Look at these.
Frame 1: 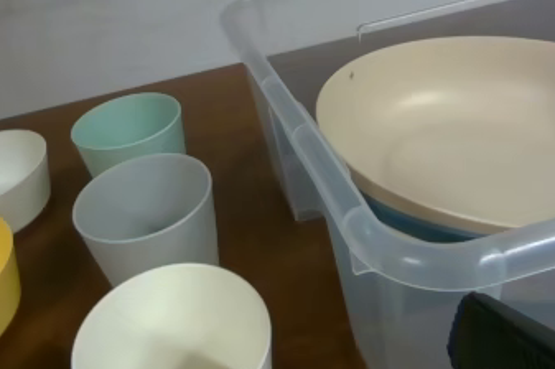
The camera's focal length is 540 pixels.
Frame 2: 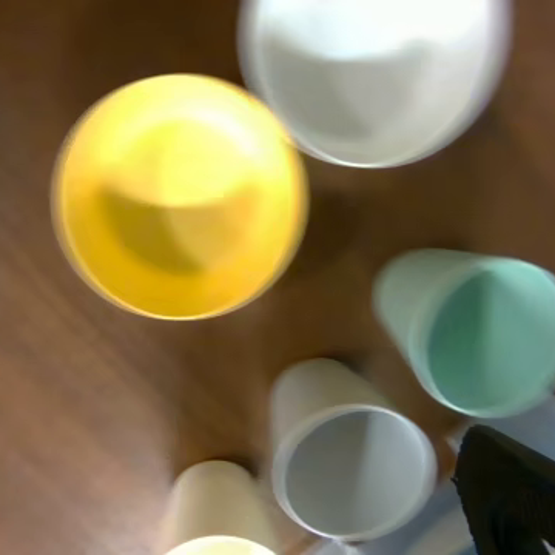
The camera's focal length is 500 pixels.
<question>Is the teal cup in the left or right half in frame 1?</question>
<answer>left</answer>
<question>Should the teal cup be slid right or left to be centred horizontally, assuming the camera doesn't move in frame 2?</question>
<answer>left</answer>
